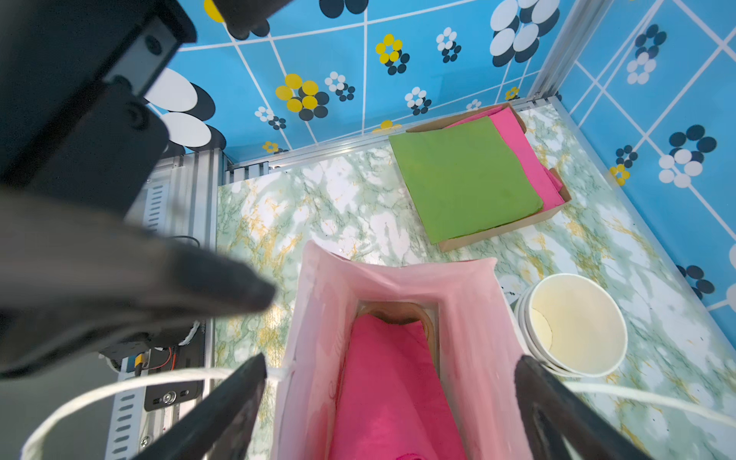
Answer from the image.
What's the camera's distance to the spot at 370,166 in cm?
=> 49.7
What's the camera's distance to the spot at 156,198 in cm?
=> 46.9
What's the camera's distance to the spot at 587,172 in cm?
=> 48.6
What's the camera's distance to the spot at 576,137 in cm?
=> 52.3
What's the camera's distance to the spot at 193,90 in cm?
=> 41.5
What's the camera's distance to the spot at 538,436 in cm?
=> 7.8
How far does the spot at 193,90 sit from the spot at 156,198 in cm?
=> 19.9
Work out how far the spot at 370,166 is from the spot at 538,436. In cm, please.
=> 45.6
